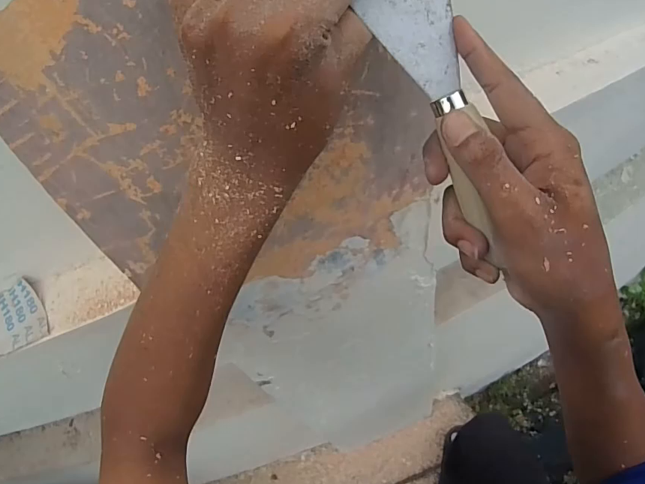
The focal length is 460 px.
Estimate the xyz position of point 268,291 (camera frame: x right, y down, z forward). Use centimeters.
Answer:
(-5.1, 4.7, 43.0)

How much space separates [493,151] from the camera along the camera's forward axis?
0.582ft

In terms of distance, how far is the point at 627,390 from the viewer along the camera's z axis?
8.56 inches

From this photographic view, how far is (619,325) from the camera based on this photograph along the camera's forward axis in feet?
0.622

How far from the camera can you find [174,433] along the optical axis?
293 mm

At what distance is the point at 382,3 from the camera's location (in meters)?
0.188

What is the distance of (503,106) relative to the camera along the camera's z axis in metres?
0.185

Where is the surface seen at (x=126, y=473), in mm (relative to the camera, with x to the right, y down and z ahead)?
(-128, 159, 261)

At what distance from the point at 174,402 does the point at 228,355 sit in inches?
9.37

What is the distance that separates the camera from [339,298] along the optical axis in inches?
19.19

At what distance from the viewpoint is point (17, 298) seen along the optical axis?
1.244 feet

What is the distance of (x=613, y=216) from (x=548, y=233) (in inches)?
35.61

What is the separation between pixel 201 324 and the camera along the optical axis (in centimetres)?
24.8

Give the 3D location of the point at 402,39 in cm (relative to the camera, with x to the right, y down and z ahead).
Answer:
(3.7, -9.1, 19.2)
